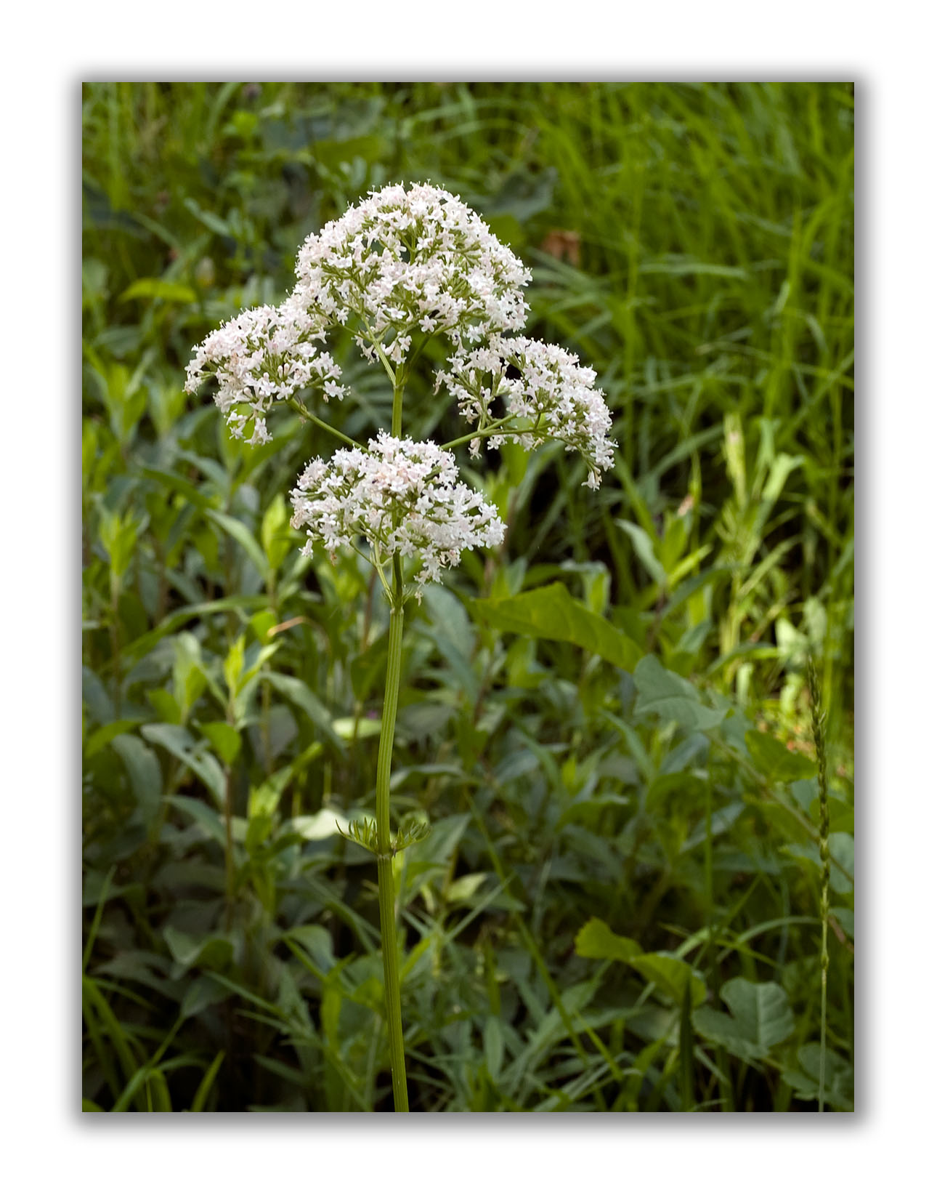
> How big is the depth gap between the green leaf seen at (558,623) and the valerian plant seen at (401,478)? A rough figure will do.
Estimated 194 mm.
> How far into the scene is the flower umbel seen at (411,272), counting from the camera? A rough figure will do.
579 mm from the camera.
> How far off is the flower umbel seen at (411,272) from the valerian plant seen at (401,478)? A rough figure will do.
I get 72 mm.
> What's the depth to the plant stalk seen at (382,808)? A rough figure will do.
It's 580 mm away.
> distance from point (197,894) to the green leaf seen at (558,623)? A rough figure will do.
269 mm or so.
> Give me the depth of point (197,894). A rough figure will do.
Point (197,894) sits about 904 mm away.
> How far is point (738,1013) from where the picture was taken? A rough figure will do.
824 mm from the camera.
